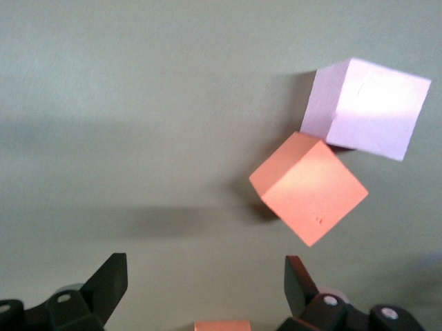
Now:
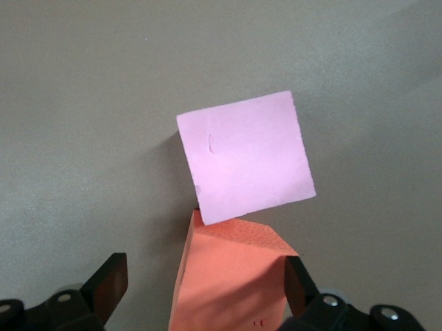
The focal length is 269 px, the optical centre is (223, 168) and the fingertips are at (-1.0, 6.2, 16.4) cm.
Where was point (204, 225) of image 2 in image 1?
[325, 141]
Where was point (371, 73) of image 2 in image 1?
out of view
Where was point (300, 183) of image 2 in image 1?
[398, 147]
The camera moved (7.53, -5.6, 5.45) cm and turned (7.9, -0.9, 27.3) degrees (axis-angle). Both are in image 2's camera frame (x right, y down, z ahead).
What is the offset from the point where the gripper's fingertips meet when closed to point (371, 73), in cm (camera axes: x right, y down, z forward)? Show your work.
In image 1: out of view, so can't triangulate
Estimated depth ≈ 20.8 cm
Right of the camera ≈ 11.7 cm
Down from the camera ≈ -7.5 cm
From the fingertips = (right, down, depth) − fingertips = (11.7, -7.5, 20.8) − (-1.0, 6.2, 16.4) = (12.7, -13.7, 4.4) cm
Would closing now pinch that exact spot? no
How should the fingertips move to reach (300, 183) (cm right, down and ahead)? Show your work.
In image 1: (398, 147)
Lens distortion: small
Corrected for the turn = (398, 147) rotated by (-7.9, 0.9, -27.3) degrees = (380, 105)
Shift in x = 380 − 300 = 80 px
Pixels from centre = 380 − 223 = 157 px
Depth = (focal length × move right − pixels from centre × move ahead) ÷ shift = (269 × 7.53 − 157 × 5.45) ÷ 80 = (2025.57 − 855.65) ÷ 80 = 1169.92 ÷ 80 = 14.6 cm
Right of the camera = (x − centre x) × depth ÷ focal length = (300 − 223) × 14.6 ÷ 269 = 4.2 cm
Down from the camera = (y − centre y) × depth ÷ focal length = (183 − 168) × 14.6 ÷ 269 = 0.8 cm
From the fingertips = (right, down, depth) − fingertips = (4.2, 0.8, 14.6) − (-1.0, 6.2, 16.4) = (5.2, -5.4, -1.8) cm
Would closing now pinch that exact spot? no
